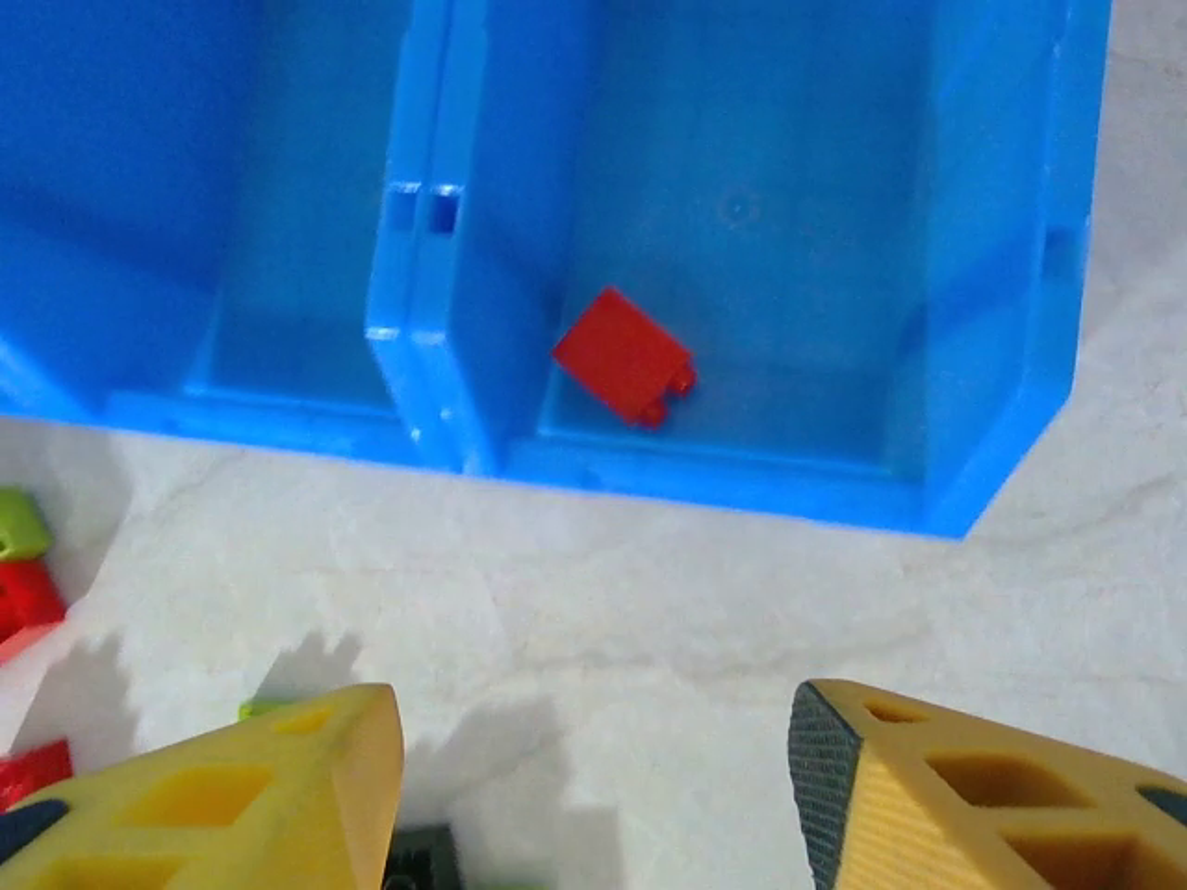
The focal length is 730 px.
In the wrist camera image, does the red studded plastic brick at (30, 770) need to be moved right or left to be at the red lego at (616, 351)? Right.
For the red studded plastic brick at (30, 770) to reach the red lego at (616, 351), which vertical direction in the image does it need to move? Up.
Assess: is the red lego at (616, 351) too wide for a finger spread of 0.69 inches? Yes.
